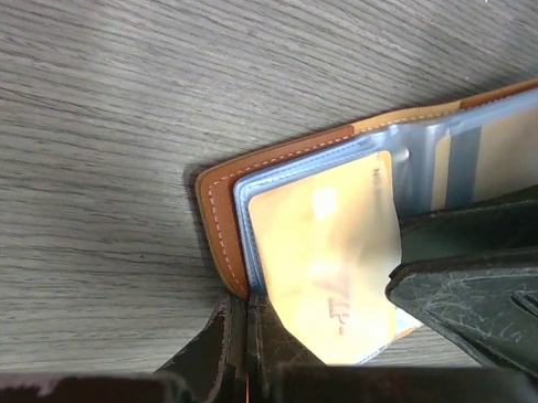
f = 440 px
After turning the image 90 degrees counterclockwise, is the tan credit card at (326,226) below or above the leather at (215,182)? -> Above
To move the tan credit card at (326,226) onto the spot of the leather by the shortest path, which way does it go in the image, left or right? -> Left
